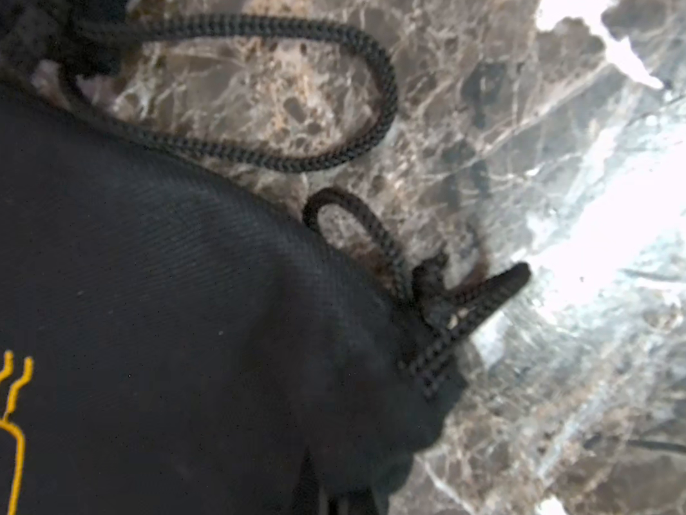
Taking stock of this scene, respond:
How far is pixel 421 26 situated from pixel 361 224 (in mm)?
41

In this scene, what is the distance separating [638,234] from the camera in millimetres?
97

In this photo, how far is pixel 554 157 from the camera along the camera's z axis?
9.3 cm

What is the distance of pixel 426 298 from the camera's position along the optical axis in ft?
0.314

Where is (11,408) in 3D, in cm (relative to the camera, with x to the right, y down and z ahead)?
(-8.3, 3.5, 10.9)

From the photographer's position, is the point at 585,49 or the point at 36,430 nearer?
the point at 585,49

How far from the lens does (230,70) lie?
9.0 cm

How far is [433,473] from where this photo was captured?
0.376ft

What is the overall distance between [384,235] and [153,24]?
0.206 feet

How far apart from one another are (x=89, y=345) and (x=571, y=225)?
0.112 m

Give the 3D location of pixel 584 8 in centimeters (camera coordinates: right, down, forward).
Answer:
(4.9, -4.7, 8.5)

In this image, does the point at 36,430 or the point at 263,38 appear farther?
the point at 36,430

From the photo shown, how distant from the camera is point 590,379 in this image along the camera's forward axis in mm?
106

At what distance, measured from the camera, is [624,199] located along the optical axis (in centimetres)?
9.5

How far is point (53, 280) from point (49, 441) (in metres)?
0.042

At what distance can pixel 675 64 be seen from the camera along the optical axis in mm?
87

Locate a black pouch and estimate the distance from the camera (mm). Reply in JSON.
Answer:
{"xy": [8, 269], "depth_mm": 97}
